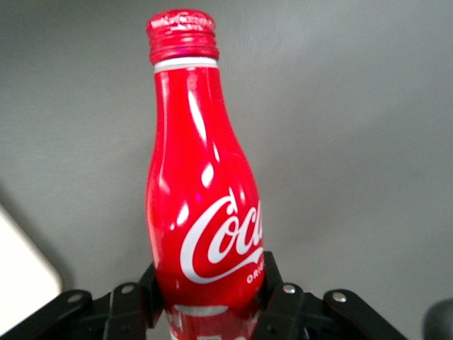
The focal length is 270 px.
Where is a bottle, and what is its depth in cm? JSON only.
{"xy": [203, 207], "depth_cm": 9.9}
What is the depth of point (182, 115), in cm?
10.1
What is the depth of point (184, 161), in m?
0.101
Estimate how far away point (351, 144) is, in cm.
29.5
